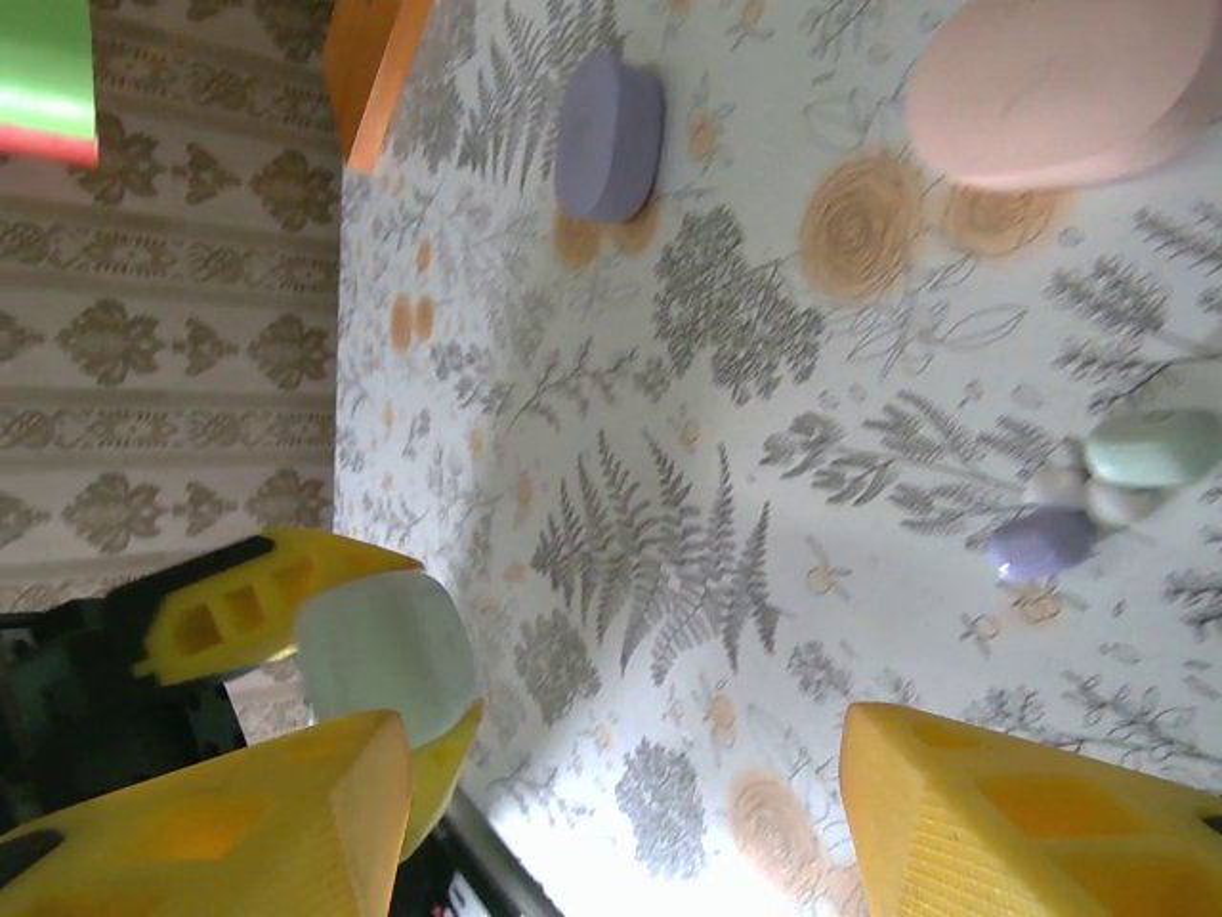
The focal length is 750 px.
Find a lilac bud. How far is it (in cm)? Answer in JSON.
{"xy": [1041, 545], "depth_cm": 16.2}
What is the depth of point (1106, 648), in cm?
16.4
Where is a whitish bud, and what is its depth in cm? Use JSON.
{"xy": [1098, 501], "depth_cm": 15.5}
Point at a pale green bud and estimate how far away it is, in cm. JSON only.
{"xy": [1152, 453], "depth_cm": 14.5}
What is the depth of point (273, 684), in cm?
71.7
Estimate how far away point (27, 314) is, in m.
0.563
